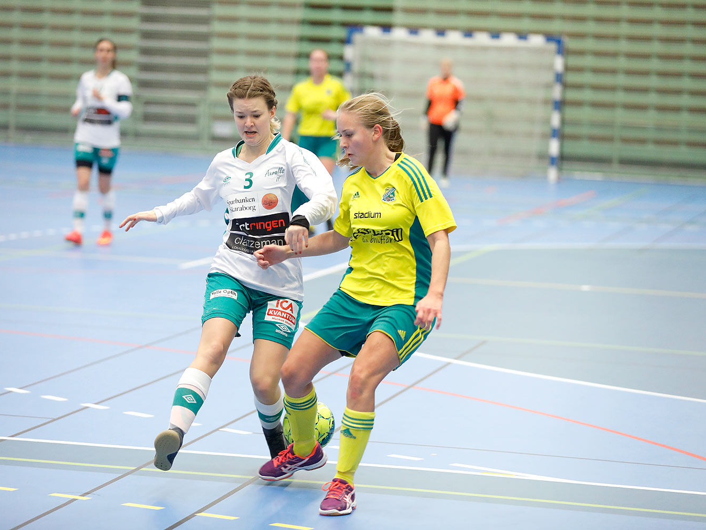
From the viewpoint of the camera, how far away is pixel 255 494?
23.9 ft

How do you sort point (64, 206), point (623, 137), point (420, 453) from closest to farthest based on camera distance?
point (420, 453) → point (64, 206) → point (623, 137)

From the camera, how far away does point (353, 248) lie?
7613 millimetres

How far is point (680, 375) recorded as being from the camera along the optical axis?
11125 millimetres

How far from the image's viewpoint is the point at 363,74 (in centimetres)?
3860

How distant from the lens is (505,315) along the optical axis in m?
14.2

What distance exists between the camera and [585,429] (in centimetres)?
911

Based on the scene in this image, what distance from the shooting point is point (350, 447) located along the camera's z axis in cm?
702

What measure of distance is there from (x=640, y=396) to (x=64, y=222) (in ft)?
42.2

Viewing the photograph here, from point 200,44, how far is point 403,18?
5.21 metres

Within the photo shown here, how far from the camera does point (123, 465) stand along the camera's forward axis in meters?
7.77

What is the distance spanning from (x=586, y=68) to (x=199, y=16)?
31.4 ft

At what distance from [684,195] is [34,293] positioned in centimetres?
1987

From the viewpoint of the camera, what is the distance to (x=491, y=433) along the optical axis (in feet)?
29.3

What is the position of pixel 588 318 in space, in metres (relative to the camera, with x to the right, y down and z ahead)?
(1.89, 0.43, 14.05)

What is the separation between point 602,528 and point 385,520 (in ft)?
2.77

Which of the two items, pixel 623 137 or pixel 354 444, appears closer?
pixel 354 444

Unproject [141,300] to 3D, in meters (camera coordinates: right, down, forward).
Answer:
(-1.74, 0.29, 14.32)

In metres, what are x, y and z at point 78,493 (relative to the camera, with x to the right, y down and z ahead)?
(-1.12, 0.93, 7.11)

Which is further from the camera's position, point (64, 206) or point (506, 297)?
point (64, 206)

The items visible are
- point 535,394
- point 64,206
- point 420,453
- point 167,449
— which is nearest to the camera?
point 167,449

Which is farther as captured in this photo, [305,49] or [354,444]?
[305,49]

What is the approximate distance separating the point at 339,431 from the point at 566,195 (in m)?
22.6
